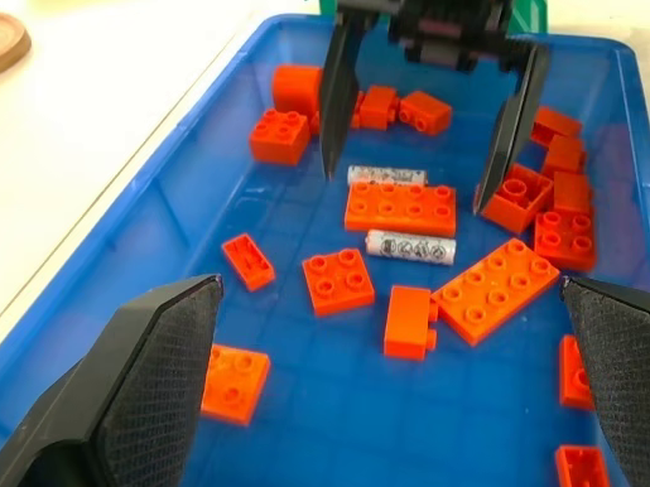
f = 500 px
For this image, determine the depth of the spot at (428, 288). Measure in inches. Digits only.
9.8
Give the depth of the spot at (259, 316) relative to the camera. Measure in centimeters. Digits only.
24.8
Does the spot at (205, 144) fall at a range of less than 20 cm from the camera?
No.
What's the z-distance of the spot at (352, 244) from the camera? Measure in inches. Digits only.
10.8
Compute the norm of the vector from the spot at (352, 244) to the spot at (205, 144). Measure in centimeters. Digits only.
9.8
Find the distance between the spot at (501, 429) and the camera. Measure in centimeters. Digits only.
20.0
